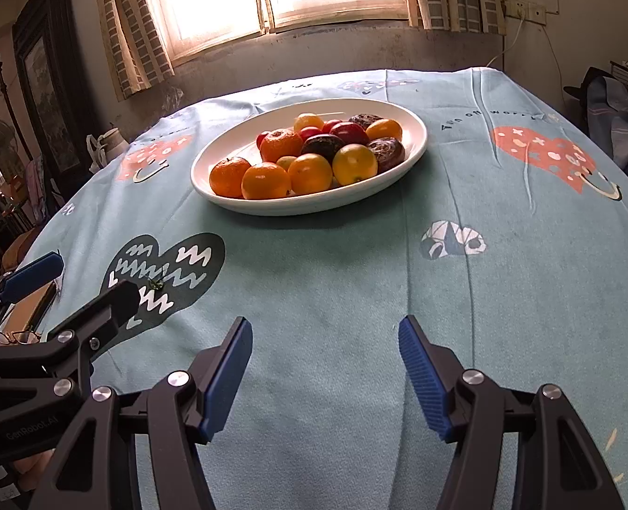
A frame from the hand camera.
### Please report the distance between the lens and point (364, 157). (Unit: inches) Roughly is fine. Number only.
9

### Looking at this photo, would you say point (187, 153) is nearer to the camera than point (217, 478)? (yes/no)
No

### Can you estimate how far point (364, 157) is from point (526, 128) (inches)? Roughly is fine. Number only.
9

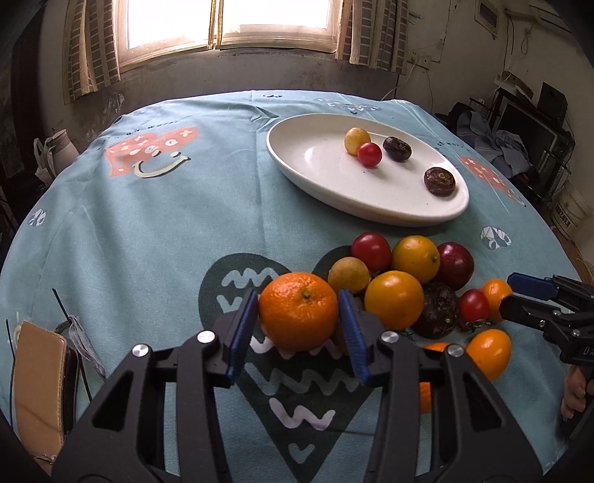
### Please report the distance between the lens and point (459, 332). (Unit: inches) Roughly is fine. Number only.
5

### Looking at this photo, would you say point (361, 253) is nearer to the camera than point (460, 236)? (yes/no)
Yes

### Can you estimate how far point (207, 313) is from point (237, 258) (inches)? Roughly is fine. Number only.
2

